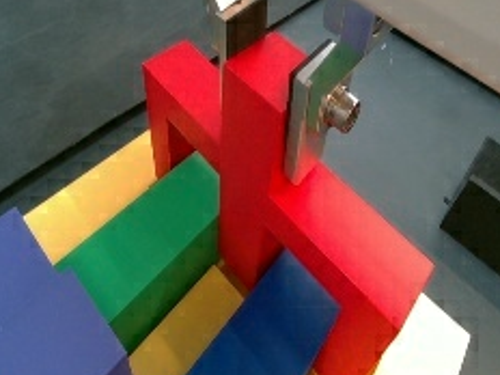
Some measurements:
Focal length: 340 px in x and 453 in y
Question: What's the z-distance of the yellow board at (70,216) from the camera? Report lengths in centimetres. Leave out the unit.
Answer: 20.6

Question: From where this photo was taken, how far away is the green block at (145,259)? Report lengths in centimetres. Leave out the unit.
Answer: 16.4

